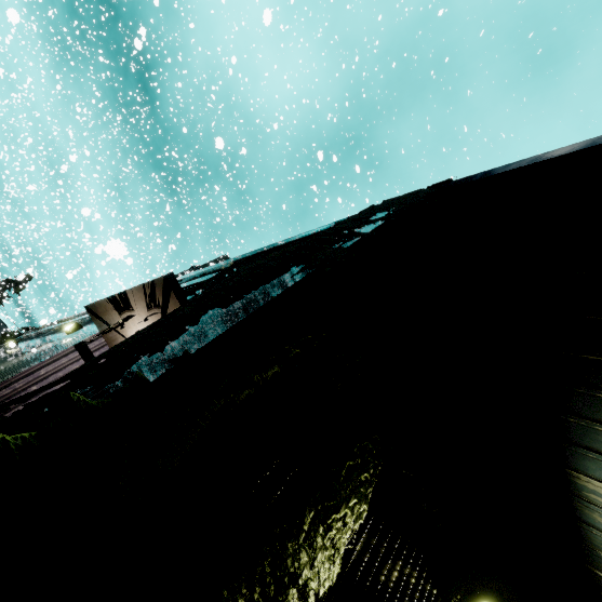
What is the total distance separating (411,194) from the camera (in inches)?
154

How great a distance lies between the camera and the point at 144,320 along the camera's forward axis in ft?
14.0

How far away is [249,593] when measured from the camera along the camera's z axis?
166 cm

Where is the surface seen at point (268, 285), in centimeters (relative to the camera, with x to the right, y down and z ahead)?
(-24, -10, 246)

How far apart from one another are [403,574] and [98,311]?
17.8 ft

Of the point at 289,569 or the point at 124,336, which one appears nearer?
the point at 289,569

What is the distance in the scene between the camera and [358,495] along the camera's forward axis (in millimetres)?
2425

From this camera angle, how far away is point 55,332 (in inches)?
549

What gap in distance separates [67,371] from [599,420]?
737 cm

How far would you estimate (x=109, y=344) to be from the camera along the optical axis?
5985mm

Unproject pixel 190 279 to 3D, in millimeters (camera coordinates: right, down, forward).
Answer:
(-2715, -521, 8468)

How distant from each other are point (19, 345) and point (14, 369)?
28.8ft

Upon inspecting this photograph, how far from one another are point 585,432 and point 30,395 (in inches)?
211

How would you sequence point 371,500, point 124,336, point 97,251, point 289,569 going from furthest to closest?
point 97,251, point 124,336, point 371,500, point 289,569

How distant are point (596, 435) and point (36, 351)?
385 inches

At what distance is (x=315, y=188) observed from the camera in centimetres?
986

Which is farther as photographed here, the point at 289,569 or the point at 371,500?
the point at 371,500

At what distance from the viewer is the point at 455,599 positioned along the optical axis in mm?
3745

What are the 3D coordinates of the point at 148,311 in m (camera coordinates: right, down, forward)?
(-2.01, 0.15, 4.51)

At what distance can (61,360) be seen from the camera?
5528 mm

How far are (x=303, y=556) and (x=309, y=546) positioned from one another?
0.23 ft

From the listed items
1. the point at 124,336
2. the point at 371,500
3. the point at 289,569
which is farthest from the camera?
the point at 124,336

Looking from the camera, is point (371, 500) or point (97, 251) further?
point (97, 251)
